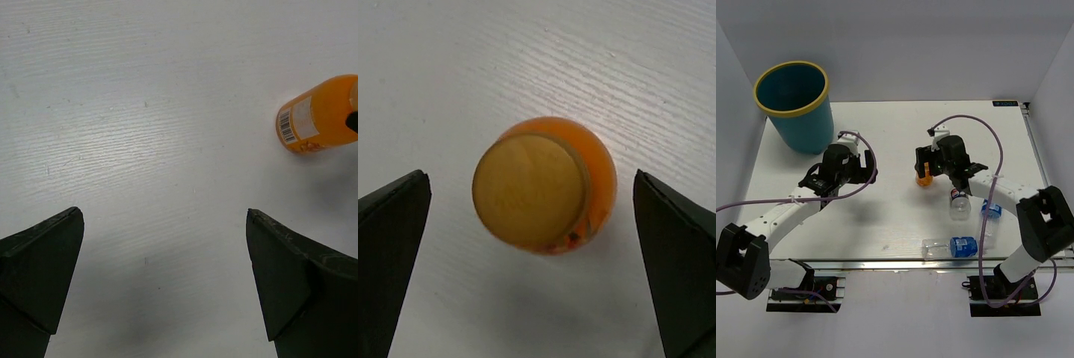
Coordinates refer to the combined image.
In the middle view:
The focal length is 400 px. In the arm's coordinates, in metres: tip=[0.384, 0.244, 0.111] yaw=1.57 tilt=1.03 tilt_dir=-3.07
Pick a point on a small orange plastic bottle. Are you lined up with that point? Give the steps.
Small orange plastic bottle: at (545, 184)
Where the gripper would land if lowered straight down: (530, 181)
Offset right in the image ~ 0.008 m
Offset up in the image ~ -0.002 m
Image right, in the arm's axes = (cos(yaw), sin(yaw)) = (cos(1.57), sin(1.57)) = (0.001, 1.000)
Image up, in the arm's axes = (-sin(yaw), cos(yaw)) = (-1.000, 0.001)
Move = offset right * image right + offset up * image up = 0.008 * (0.001, 1.000) + (-0.002) * (-1.000, 0.001) = (0.002, 0.008) m
New position = tip + move = (0.384, 0.244) + (0.002, 0.008) = (0.386, 0.252) m
Distance to move = sqrt(0.002**2 + 0.008**2) = 0.008 m
Lined up (within 0.02 m)? 0.008 < 0.02, so yes
